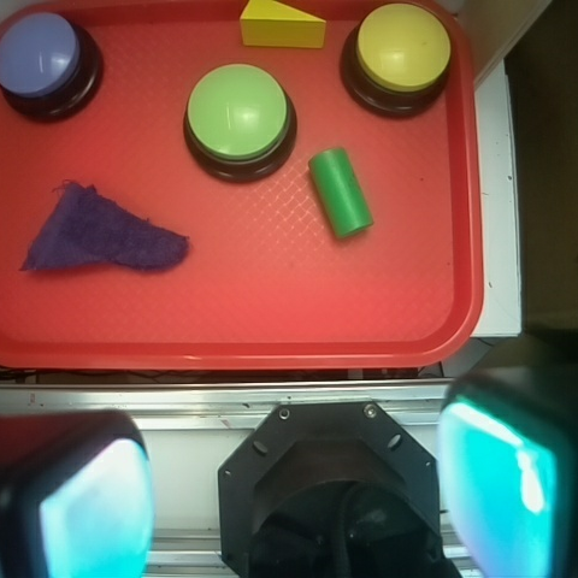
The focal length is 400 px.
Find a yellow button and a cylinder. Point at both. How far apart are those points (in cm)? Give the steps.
Yellow button: pixel (403, 54), depth ≈ 28.0 cm
Cylinder: pixel (341, 190), depth ≈ 28.1 cm
Offset across the image ≈ 11.1 cm
Depth offset = 28.1 − 28.0 = 0.1 cm
Straight-line distance = √(offset across the image² + depth offset²) = √(11.1² + 0.1²) = 11.1 cm
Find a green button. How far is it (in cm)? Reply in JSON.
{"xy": [239, 117], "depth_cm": 27.5}
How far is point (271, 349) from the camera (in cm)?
29.5
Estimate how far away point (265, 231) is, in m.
0.304
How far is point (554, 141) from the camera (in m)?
0.307
